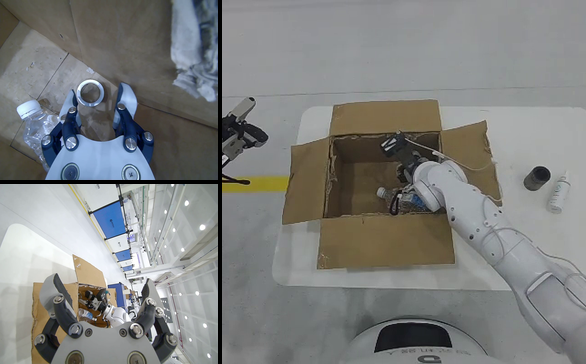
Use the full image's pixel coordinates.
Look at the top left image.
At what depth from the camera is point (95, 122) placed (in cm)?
16.9

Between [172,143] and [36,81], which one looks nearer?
[172,143]

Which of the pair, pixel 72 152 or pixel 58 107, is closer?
pixel 72 152

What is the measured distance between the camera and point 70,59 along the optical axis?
0.524 ft

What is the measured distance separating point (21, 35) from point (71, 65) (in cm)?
10.9

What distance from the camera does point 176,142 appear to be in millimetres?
86

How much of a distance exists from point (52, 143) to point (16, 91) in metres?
0.152

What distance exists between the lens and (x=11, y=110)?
0.478 ft

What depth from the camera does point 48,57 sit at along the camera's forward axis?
154mm

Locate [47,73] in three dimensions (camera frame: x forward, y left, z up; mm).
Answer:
(154, 108, 28)

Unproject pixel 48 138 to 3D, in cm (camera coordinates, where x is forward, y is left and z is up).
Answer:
(6.6, 4.5, -4.2)

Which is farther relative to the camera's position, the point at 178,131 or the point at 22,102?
the point at 22,102

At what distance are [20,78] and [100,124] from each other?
0.575 ft

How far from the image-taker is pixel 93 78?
0.167m

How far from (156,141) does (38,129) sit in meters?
0.170

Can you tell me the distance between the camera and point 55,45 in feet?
0.506

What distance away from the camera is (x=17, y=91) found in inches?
5.78
